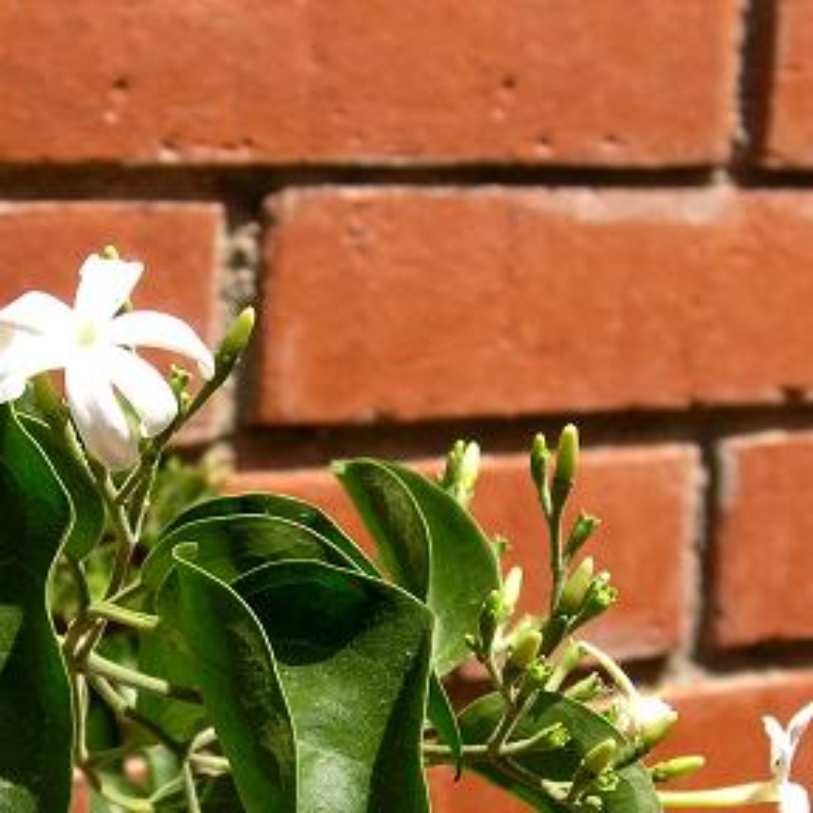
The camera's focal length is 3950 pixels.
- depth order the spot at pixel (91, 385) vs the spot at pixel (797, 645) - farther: The spot at pixel (797, 645)
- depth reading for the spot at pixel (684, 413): 94.6 centimeters
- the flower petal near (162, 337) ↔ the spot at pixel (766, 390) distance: 41.0 centimeters
